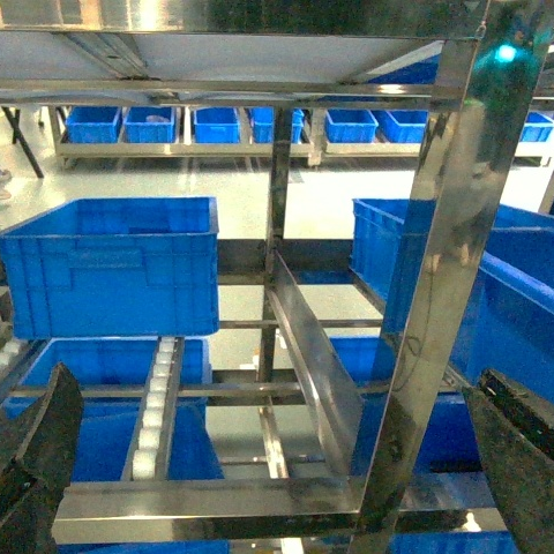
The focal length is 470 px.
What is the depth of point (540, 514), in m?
0.077
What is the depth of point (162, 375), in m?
0.634
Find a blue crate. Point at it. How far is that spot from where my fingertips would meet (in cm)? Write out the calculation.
Where the fingertips would meet: pixel (275, 393), depth ≈ 10.0 cm
Blue crate: pixel (103, 266), depth ≈ 67.1 cm
Forward = object depth - fingertip depth = 67.1 - 10.0 = 57.1 cm
Right of the fingertips ≈ -19.7 cm
Down from the fingertips ≈ -5.5 cm
Distance = √(forward² + right² + down²) = √(57.1² + (-19.7)² + (-5.5)²) = 60.7 cm
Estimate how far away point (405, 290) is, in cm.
30.6
